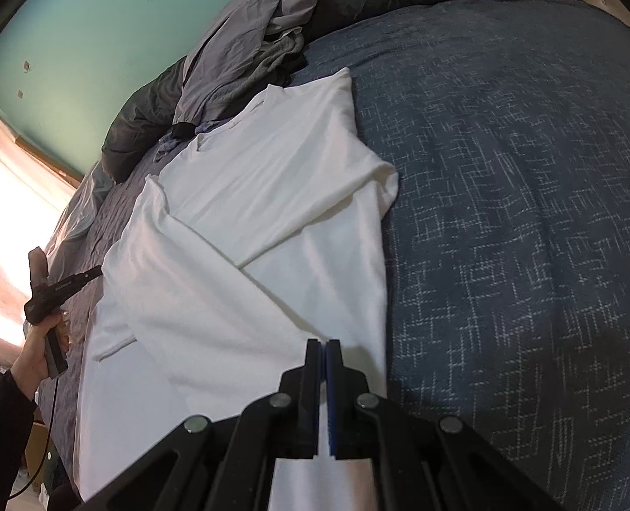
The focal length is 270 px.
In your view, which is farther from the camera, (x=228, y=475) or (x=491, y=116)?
(x=491, y=116)

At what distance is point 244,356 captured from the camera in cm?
15.0

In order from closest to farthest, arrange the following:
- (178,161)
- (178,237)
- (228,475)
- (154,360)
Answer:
(228,475) → (154,360) → (178,237) → (178,161)

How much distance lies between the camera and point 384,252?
0.145m

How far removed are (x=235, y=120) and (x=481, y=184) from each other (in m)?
0.388

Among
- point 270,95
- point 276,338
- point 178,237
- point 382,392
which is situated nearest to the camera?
point 382,392

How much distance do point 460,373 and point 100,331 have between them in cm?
45.6

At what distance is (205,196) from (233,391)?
0.218 metres

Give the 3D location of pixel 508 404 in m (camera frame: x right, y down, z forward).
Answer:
(0.077, 0.057, 0.073)

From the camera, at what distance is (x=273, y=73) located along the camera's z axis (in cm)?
42.3

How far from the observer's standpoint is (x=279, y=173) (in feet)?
0.726

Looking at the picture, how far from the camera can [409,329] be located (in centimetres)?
11.7

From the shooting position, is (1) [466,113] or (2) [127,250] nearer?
(1) [466,113]

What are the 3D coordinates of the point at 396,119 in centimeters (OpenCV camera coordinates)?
(6.6, -11.4, 19.5)

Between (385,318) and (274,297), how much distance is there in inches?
2.75

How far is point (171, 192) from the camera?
37.1 centimetres

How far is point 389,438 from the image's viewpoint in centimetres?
5.7

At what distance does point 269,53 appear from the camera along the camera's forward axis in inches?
18.89

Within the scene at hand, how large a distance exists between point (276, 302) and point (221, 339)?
0.050 meters

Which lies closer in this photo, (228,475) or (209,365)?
(228,475)

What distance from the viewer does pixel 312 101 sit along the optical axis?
0.894 feet

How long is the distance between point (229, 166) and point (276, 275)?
187 mm

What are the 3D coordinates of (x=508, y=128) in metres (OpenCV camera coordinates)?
(0.130, -0.091, 0.133)
